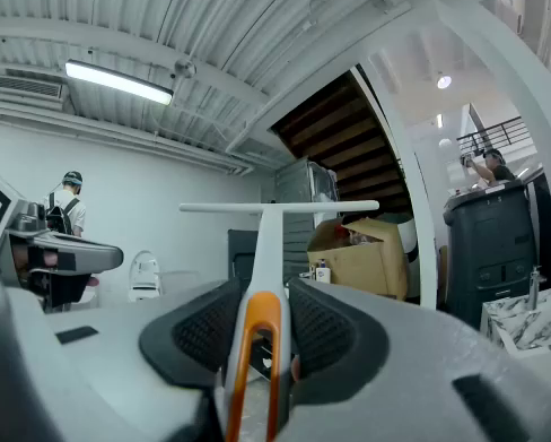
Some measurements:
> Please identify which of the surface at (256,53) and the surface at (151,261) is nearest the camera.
surface at (256,53)
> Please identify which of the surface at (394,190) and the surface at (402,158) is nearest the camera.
surface at (402,158)
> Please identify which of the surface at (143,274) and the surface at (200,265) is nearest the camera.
surface at (143,274)
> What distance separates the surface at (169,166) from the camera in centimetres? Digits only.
243
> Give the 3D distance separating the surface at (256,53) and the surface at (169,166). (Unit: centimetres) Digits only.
216
